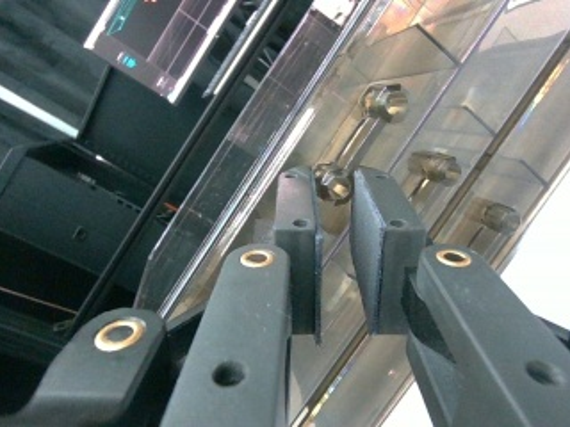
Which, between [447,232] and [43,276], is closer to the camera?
[447,232]

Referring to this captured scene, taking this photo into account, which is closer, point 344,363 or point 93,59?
point 344,363

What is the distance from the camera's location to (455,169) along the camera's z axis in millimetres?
125

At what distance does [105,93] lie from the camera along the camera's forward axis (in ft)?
5.397

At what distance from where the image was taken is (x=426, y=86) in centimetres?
12.5

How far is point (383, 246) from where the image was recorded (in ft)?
0.261

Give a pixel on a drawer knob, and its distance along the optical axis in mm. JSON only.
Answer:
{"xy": [332, 180], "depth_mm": 106}

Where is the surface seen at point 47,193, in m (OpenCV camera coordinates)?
(-0.758, -0.065, 1.272)

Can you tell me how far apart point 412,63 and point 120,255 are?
43.04 inches

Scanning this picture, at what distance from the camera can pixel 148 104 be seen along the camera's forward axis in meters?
1.660

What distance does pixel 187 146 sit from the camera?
1043mm

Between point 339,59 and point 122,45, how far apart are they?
1528 millimetres

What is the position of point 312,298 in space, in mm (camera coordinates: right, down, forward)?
(6, 19, 85)

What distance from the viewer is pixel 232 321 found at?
0.200ft

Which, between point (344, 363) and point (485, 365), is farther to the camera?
point (344, 363)

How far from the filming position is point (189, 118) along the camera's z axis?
66.45 inches

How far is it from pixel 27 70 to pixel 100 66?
27.4cm

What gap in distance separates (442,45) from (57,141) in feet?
6.200
